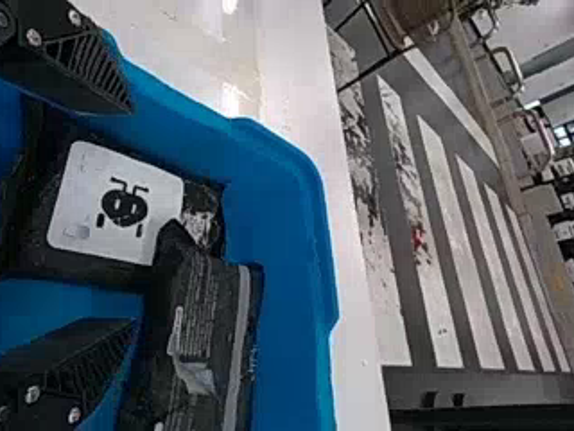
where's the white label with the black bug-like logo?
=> It's on a black package inside the blue bin.
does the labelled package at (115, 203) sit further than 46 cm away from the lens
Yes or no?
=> no
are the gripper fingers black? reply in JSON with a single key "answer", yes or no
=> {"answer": "yes"}
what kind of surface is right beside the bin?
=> It's a plain white surface with some scuffs and marks.
